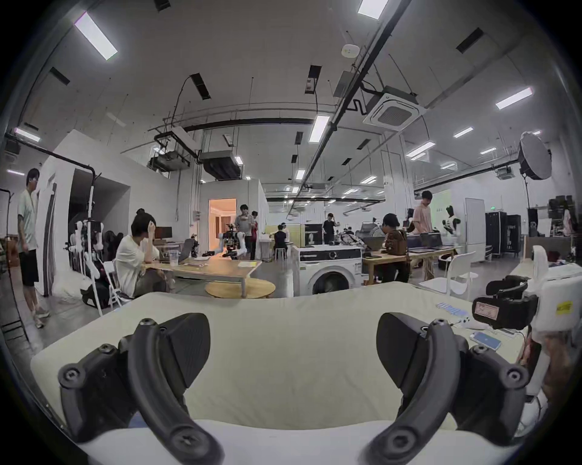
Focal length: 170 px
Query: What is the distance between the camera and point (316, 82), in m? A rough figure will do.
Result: ~3.63 m.
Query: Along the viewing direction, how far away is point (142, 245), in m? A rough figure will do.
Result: ~1.22 m.
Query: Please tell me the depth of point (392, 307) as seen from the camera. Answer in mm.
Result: ~792 mm.
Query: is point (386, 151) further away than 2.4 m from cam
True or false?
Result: True.
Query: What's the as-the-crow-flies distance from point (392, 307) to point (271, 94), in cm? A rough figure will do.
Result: ~576 cm.
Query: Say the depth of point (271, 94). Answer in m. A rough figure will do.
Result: ~4.09 m.
